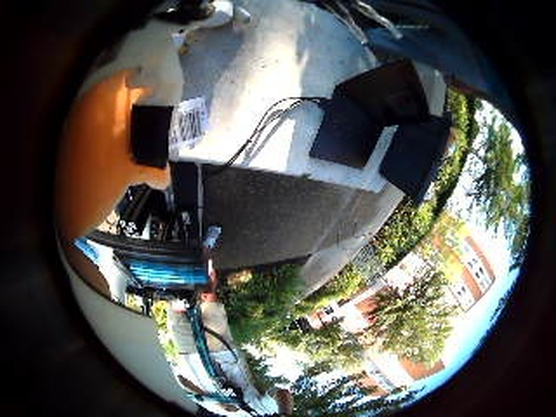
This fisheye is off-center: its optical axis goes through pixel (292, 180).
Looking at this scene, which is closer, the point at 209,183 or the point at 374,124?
the point at 374,124

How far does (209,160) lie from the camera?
1.015 feet

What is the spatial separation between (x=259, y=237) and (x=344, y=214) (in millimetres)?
1241

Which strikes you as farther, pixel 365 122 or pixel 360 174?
pixel 360 174

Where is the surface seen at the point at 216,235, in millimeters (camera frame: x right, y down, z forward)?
(-631, 368, 982)

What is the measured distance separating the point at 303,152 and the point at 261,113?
0.590ft

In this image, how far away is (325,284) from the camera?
457.9cm

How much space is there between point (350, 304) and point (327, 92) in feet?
24.062

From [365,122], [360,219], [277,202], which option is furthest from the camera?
[360,219]

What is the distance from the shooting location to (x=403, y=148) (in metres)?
0.518

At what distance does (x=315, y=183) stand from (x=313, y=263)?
1937mm

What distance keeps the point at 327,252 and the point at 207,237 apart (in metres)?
2.204

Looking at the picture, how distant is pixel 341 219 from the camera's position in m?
1.883

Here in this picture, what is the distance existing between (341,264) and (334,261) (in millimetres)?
920

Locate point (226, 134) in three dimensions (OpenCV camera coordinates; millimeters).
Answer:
(-162, -143, 292)

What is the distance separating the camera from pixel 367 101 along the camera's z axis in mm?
344

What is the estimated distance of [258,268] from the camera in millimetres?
1681

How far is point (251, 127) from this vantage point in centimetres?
30.8

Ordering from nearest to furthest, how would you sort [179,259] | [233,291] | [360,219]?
[179,259], [233,291], [360,219]

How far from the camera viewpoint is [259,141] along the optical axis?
13.49 inches

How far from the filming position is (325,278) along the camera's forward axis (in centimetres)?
393.2

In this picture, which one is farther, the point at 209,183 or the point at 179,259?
the point at 209,183

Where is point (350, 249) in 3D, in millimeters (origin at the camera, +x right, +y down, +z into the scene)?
(1468, 1440, 2951)
